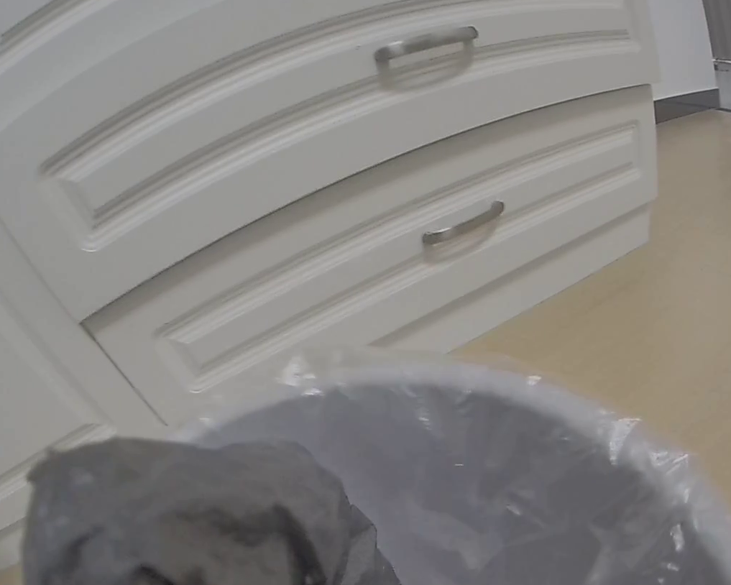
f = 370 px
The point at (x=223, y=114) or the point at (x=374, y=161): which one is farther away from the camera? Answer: point at (x=374, y=161)
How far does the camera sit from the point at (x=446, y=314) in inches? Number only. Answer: 18.6
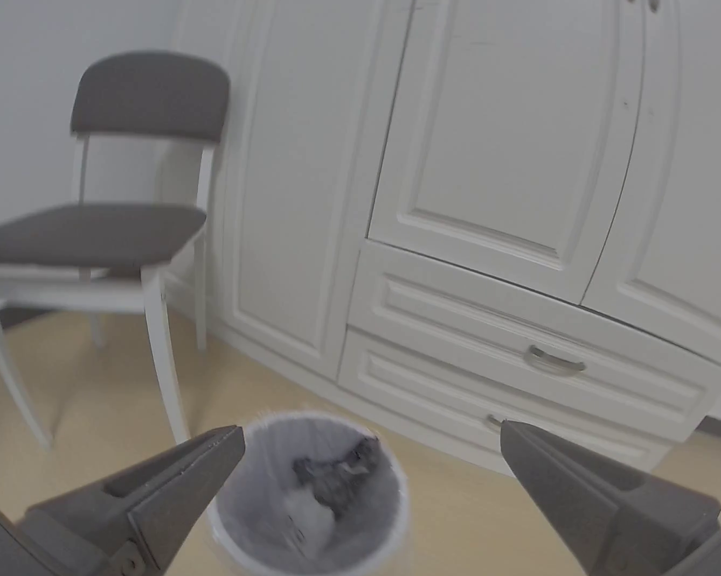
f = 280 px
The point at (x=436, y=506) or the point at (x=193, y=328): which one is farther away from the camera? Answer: point at (x=193, y=328)
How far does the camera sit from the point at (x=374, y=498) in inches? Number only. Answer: 11.6
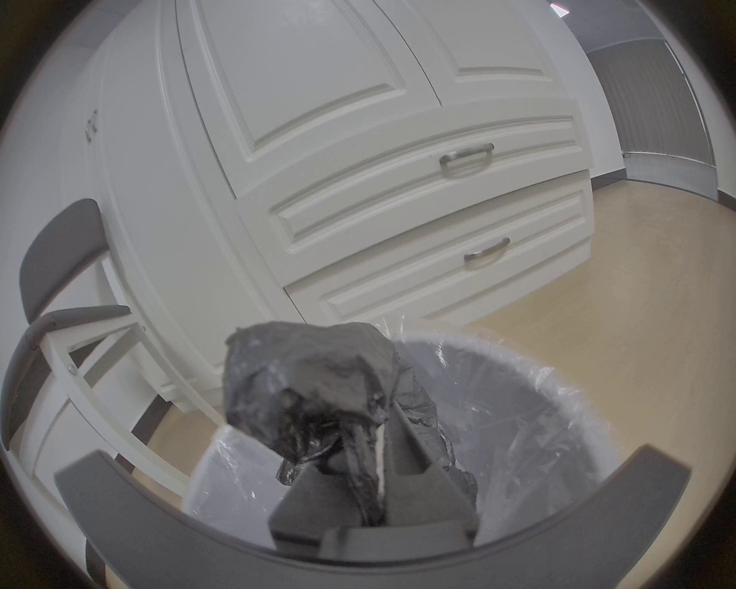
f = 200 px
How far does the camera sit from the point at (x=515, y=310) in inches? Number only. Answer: 15.9
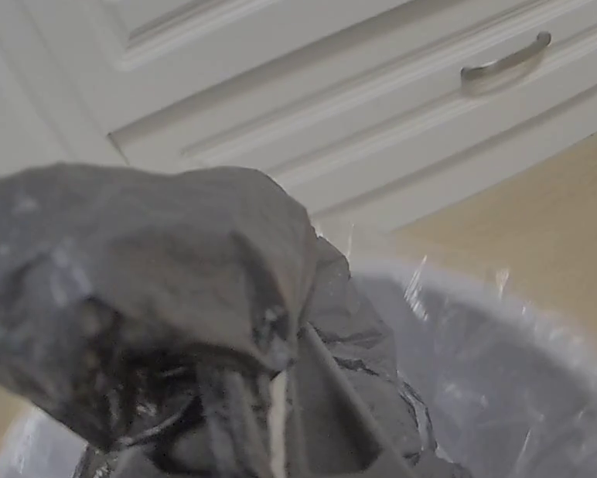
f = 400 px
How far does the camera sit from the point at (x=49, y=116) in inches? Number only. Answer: 13.3
